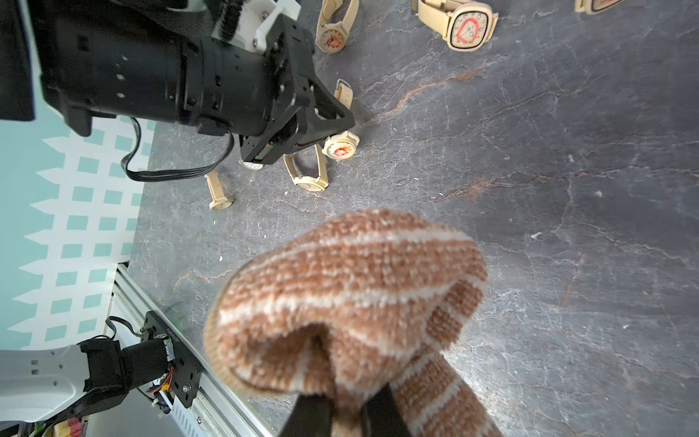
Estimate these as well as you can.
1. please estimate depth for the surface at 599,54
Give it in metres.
roughly 0.19 metres
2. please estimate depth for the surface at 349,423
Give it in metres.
roughly 0.06 metres
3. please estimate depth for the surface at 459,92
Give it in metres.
roughly 0.23 metres
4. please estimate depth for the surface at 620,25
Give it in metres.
roughly 0.18 metres
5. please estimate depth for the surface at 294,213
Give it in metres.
roughly 0.32 metres
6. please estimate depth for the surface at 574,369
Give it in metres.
roughly 0.18 metres
